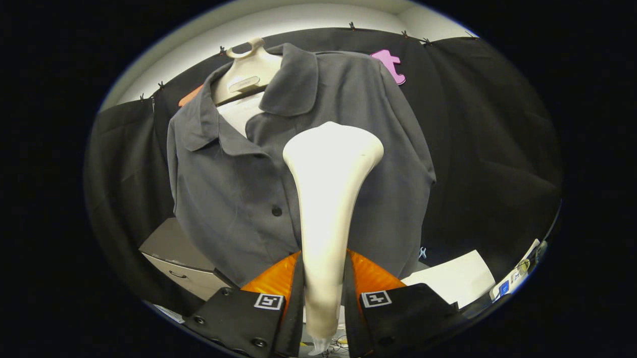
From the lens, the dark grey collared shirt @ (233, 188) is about 223 millimetres away.
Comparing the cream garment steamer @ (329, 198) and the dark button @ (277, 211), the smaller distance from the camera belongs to the cream garment steamer.
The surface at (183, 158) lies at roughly 213 millimetres from the camera.
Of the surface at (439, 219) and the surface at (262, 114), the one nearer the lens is the surface at (262, 114).
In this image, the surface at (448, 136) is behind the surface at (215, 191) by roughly 523 millimetres.
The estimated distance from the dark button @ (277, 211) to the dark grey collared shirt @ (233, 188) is 77 millimetres.
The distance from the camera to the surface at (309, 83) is 177 millimetres.
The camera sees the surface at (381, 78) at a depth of 178 millimetres.
